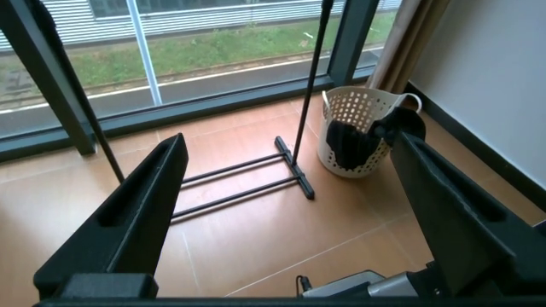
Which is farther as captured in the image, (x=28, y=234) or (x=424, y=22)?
(x=424, y=22)

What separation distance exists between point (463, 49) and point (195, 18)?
143.4cm

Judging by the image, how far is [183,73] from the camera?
146.3cm

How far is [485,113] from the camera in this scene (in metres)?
1.492

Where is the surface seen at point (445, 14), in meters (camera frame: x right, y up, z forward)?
(1.003, 0.790, 1.563)

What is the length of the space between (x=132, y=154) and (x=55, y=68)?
476 millimetres

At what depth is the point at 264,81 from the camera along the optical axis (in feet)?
5.651

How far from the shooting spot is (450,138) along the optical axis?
168.0 centimetres

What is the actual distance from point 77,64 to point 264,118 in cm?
94.4

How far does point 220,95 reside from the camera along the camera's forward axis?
164.2 centimetres

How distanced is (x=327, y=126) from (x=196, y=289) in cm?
84.7

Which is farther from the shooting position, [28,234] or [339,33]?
[339,33]

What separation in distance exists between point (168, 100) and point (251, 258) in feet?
3.164

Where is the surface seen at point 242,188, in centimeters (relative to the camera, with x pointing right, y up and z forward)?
(-12.3, -16.5, 130.9)

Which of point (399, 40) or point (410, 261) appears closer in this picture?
point (410, 261)

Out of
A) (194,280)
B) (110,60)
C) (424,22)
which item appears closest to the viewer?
(194,280)

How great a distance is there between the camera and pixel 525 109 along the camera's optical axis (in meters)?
1.331

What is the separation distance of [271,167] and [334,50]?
0.907 meters

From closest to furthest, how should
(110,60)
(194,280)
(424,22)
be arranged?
(194,280) < (110,60) < (424,22)

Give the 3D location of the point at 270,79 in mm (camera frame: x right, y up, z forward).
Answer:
(12, 457, 1732)

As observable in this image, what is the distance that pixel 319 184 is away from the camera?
1366 millimetres

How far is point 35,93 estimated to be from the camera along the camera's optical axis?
121.9cm

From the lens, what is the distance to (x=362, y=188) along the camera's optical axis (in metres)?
1.378
